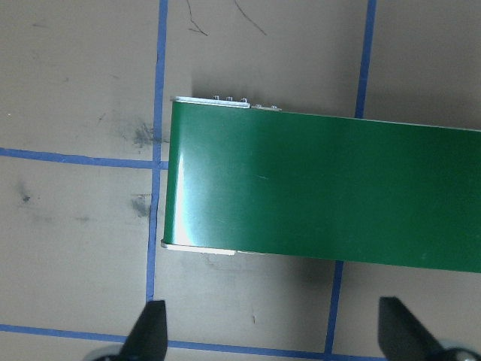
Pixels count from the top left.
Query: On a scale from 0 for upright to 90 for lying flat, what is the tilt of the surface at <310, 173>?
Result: 90°
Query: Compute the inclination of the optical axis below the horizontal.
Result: 82°
